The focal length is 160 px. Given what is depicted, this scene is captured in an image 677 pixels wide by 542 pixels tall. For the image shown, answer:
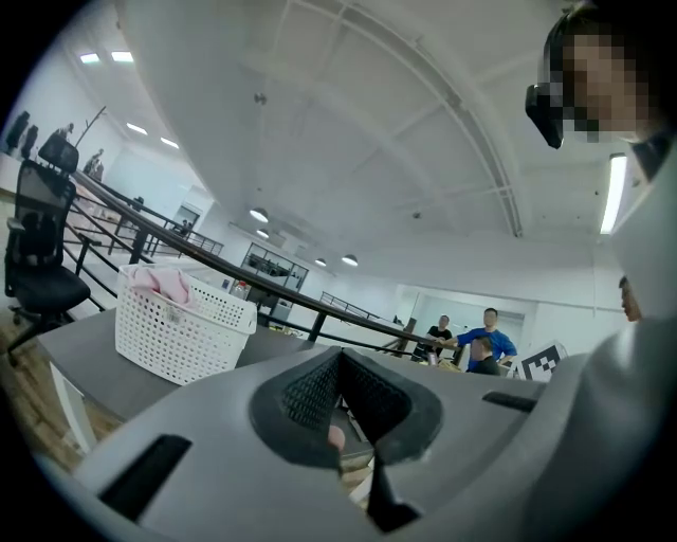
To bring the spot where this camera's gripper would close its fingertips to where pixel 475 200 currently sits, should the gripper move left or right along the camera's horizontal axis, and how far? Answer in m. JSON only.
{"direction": "right", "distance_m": 2.622}

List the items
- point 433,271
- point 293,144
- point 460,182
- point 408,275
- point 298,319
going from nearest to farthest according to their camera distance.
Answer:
point 460,182 < point 293,144 < point 433,271 < point 408,275 < point 298,319

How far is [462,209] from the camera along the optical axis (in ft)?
9.240

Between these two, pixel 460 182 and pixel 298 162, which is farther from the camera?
pixel 298 162

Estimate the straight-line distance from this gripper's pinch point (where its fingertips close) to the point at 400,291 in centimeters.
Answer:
535.3

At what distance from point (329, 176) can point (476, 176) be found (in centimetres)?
305.6

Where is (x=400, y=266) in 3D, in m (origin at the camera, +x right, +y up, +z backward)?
(1.866, 0.087, -4.864)

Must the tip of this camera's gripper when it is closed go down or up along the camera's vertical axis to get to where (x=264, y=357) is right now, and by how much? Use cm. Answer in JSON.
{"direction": "down", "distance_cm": 32.3}

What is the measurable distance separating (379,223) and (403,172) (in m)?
1.980

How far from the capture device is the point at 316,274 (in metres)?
7.481

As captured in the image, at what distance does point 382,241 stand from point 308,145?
3.709 metres

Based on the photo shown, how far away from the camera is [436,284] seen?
372.6cm

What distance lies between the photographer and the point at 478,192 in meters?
2.270

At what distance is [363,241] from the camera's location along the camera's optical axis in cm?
581.3

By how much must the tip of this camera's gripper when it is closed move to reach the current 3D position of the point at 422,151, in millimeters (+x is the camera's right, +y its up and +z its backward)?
(1344, 1998, -2034)

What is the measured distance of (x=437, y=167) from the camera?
2.287 m

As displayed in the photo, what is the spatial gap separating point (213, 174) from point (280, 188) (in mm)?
2016

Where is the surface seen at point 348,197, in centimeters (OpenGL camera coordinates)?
(20.1, 189.8, -403.5)

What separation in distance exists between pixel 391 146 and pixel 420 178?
836 mm

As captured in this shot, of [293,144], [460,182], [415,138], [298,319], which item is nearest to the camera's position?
[415,138]

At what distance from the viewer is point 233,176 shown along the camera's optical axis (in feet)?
11.859

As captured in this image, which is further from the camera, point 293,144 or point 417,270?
point 417,270

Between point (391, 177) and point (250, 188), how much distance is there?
180.39 inches

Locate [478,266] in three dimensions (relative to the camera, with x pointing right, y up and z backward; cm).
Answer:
(309.7, 6.2, -296.3)

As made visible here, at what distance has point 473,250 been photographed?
3.153m

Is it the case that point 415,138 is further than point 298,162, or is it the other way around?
point 298,162

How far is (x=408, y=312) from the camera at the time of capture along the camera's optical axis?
550.7 cm
